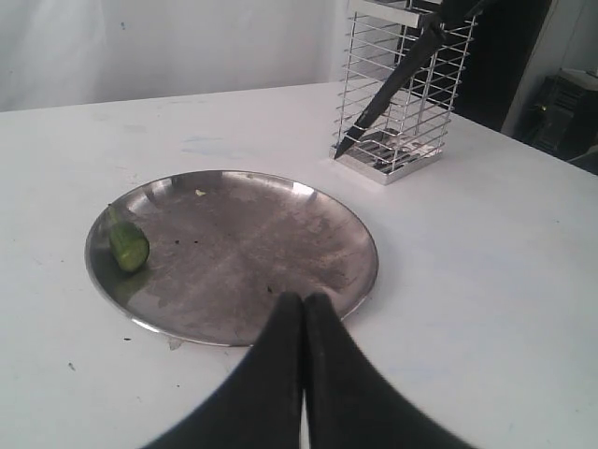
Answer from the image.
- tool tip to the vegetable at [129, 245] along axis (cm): 25.4
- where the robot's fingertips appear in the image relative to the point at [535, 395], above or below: above
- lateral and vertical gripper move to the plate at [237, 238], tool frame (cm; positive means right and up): (-6.2, -12.4)
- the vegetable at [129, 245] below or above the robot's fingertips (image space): above
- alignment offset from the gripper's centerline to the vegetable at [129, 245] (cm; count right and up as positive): (-14.4, -9.9)
